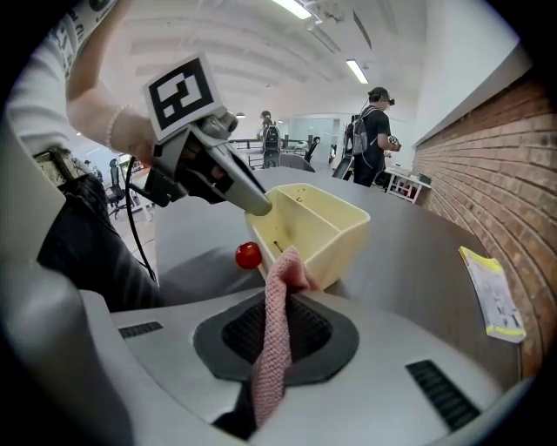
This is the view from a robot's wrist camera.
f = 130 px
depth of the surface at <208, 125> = 3.8 inches.
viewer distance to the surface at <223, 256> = 8.1 inches.
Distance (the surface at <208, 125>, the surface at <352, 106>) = 222.2 inches.
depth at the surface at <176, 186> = 4.7 inches.
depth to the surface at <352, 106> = 131.8 inches.
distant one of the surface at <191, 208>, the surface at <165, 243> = The surface at <191, 208>.
